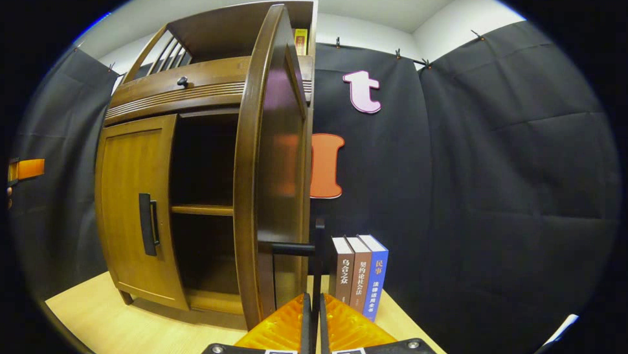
Find which of the spot at pixel (x=346, y=182) and the spot at pixel (x=255, y=306) lies farther from the camera.
a. the spot at pixel (x=346, y=182) b. the spot at pixel (x=255, y=306)
a
Find which of the spot at pixel (x=390, y=158) and the spot at pixel (x=459, y=233) lies farther from the camera.
a. the spot at pixel (x=390, y=158) b. the spot at pixel (x=459, y=233)
a
Find which of the spot at pixel (x=197, y=127) and the spot at pixel (x=218, y=63) lies farther from the camera.
a. the spot at pixel (x=218, y=63) b. the spot at pixel (x=197, y=127)
b
The spot at pixel (x=436, y=131): more than 50 cm from the lens or not?
a. No b. Yes
b
How far off is the spot at pixel (x=255, y=306) from the spot at pixel (x=459, y=233)?
a. 15.3 cm b. 78.8 cm c. 26.4 cm d. 45.6 cm
b
Between the spot at pixel (x=390, y=158) and the spot at pixel (x=346, y=182), what's the distance?
a. 33.1 cm b. 22.0 cm
b
